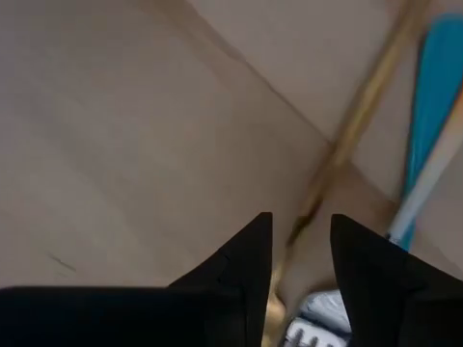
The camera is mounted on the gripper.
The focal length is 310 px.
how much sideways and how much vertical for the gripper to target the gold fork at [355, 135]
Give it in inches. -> right 0.7 and up 1.2
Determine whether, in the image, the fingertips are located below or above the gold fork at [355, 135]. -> below
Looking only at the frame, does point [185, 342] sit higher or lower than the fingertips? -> lower
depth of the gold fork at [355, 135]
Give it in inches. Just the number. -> 4.6
